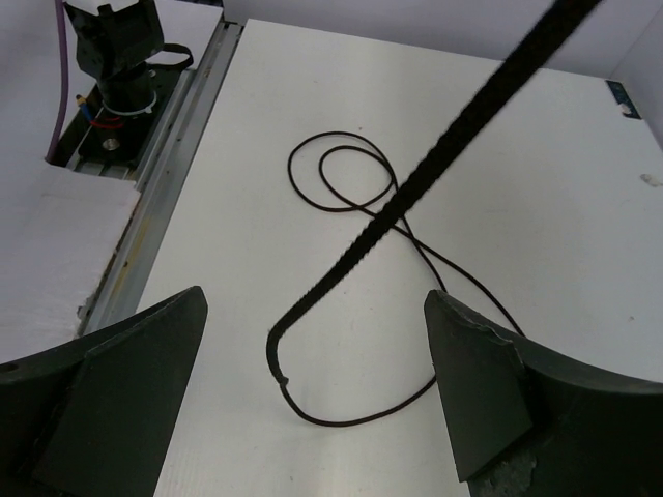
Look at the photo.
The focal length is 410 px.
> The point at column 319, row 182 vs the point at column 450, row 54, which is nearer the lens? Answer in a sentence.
Comparing the point at column 319, row 182 and the point at column 450, row 54, the smaller distance from the camera belongs to the point at column 319, row 182.
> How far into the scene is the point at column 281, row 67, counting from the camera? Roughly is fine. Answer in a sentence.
The z-distance from the camera to the point at column 281, row 67 is 25 inches.
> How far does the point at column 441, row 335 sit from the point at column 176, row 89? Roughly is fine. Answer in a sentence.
The vector from the point at column 176, row 89 to the point at column 441, row 335 has a length of 23 inches.
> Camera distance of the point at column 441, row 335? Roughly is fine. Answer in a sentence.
The point at column 441, row 335 appears at a camera distance of 5 inches.
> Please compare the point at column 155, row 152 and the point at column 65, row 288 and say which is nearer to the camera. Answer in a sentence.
Between the point at column 155, row 152 and the point at column 65, row 288, the one more in the foreground is the point at column 65, row 288.
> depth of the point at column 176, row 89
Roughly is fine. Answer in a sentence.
The depth of the point at column 176, row 89 is 23 inches.
